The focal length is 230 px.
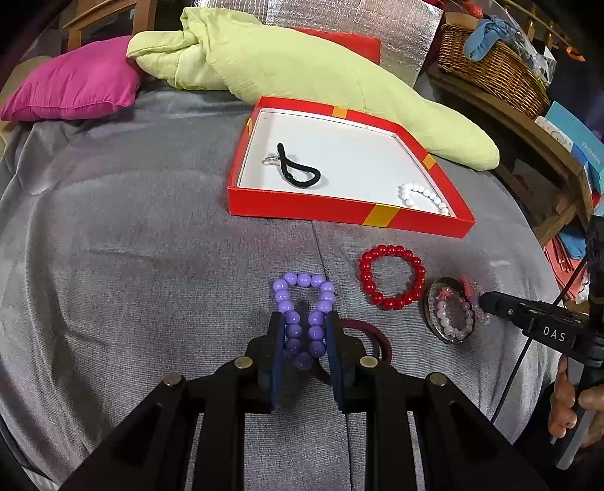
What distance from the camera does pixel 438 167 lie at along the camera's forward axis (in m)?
0.276

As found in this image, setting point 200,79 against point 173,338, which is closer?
point 173,338

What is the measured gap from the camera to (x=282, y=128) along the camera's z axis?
0.993 feet

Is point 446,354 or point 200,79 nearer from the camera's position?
point 446,354

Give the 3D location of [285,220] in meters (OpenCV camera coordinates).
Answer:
(-0.014, -0.034, 0.199)

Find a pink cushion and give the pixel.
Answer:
(72,88)

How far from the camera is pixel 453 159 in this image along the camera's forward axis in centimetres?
40.8

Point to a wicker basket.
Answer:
(494, 60)

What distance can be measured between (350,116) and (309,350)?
392 mm

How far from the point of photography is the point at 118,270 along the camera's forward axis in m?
0.135

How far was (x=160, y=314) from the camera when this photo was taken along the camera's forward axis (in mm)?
127

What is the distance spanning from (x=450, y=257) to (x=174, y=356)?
0.259 meters

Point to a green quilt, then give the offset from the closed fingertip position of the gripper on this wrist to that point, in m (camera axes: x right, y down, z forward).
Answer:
(321,71), offset (0.033, -0.346, 0.160)

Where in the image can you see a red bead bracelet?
[391, 276]

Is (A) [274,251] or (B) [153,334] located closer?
(B) [153,334]

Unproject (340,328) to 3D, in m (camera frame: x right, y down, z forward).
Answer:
(0.018, 0.032, 0.104)

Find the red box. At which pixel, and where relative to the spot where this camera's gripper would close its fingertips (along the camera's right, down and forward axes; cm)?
(339, 213), offset (3.4, -7.5, 6.5)

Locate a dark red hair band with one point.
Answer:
(371, 334)

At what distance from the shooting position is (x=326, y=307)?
14.0 centimetres

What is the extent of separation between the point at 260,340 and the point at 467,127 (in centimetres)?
60.4

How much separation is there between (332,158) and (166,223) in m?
0.205

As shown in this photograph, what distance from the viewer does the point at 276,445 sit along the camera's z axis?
0.099 m

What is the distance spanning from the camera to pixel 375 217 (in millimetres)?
202
